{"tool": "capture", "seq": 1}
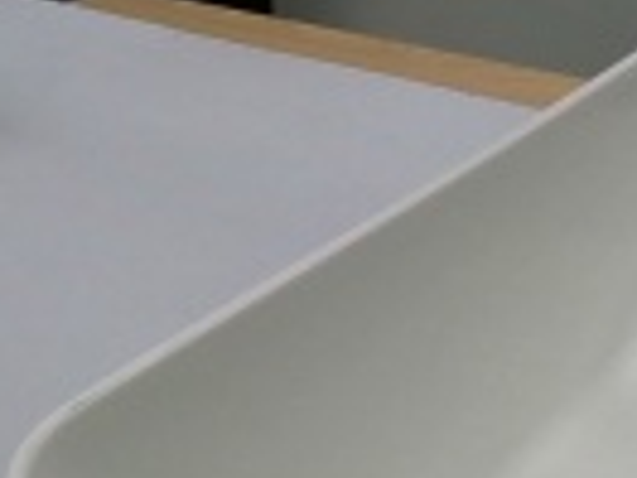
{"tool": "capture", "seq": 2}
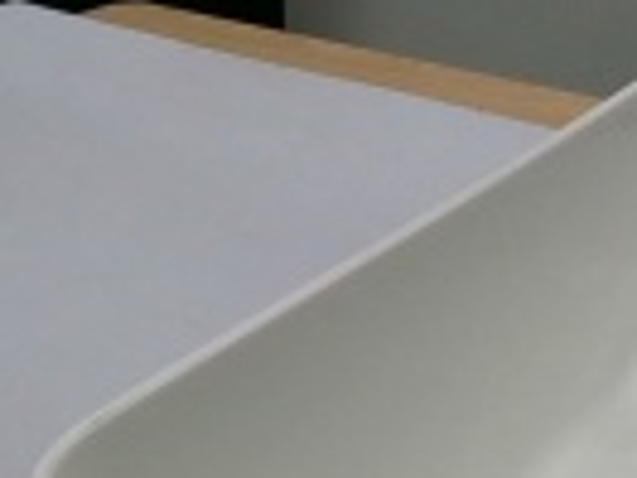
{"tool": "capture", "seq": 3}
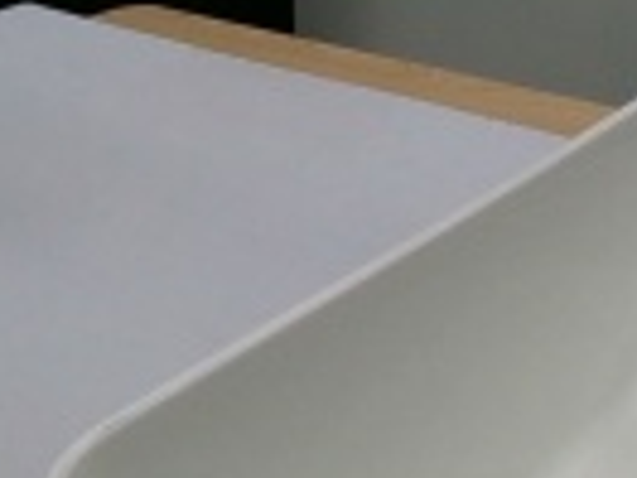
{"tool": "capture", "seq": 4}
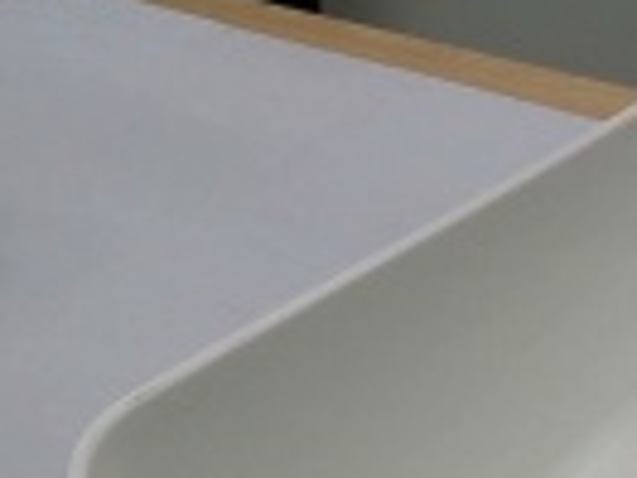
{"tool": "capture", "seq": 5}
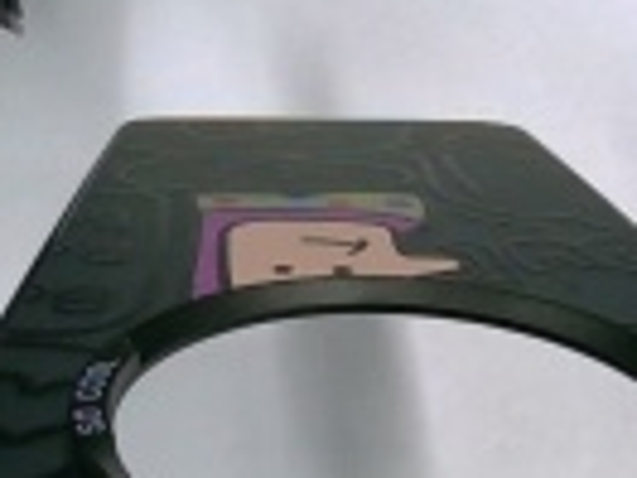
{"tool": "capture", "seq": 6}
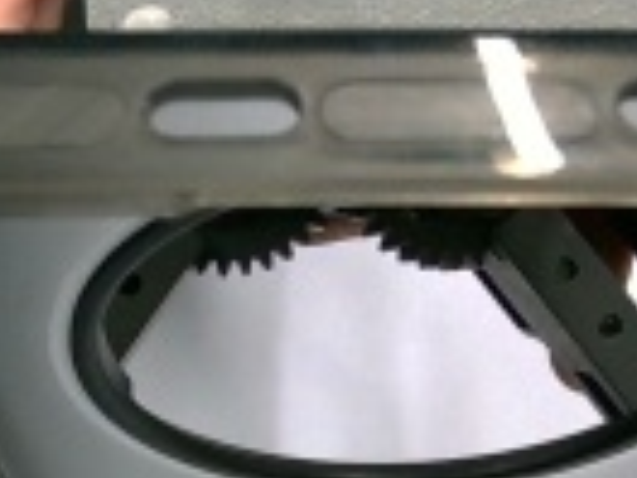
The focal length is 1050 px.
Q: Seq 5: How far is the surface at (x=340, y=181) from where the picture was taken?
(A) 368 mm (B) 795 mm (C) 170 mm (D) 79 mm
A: C
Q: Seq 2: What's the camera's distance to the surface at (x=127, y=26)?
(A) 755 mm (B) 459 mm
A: A
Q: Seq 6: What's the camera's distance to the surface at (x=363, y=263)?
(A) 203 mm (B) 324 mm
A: B
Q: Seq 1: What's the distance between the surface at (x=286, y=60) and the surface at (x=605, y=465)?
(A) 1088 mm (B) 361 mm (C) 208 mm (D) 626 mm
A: B
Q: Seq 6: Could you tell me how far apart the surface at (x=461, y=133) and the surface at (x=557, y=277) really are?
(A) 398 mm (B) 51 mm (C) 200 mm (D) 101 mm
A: D
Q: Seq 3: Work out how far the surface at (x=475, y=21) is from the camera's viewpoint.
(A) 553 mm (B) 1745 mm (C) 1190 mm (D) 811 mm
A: B
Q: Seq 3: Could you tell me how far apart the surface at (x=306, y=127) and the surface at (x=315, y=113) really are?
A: 20 mm
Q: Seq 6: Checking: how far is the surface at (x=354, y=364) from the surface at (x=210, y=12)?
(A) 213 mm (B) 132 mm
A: A
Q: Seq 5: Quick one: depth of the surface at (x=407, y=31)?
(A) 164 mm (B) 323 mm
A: B
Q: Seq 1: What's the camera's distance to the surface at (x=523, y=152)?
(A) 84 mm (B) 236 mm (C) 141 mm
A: B
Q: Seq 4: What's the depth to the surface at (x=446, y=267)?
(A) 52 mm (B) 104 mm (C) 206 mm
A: C
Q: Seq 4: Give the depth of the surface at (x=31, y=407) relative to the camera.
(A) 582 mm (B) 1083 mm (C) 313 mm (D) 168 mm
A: C
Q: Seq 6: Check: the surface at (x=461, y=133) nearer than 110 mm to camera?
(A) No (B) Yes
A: B
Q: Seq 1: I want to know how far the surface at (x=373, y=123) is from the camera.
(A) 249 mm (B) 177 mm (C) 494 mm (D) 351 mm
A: C
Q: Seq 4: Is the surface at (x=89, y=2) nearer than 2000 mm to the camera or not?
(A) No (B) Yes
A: B
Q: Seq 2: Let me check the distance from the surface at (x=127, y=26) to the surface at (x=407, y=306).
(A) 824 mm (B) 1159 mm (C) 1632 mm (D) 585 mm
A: D
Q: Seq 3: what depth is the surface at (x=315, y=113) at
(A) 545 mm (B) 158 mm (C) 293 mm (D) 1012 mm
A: A
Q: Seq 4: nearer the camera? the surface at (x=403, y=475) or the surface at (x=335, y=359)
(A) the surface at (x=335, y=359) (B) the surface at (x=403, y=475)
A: A
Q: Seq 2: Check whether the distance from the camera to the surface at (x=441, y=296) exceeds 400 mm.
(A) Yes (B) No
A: B
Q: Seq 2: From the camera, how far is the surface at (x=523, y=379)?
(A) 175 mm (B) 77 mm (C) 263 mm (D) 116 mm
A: C
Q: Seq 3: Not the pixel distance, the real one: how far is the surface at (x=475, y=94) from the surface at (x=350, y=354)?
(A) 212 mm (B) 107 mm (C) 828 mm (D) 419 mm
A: D
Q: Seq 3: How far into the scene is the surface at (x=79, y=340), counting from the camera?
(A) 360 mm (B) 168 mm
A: A
